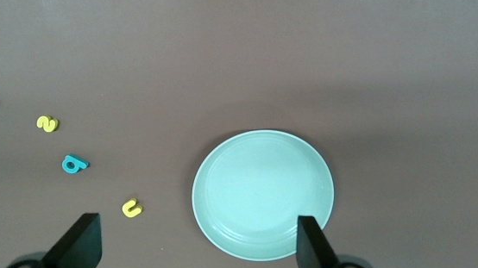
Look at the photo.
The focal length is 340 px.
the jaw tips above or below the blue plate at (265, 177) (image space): below
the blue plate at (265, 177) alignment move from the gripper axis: right 7.3cm, down 8.7cm
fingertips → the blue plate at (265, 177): 32.8cm
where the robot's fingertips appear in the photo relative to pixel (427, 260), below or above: above
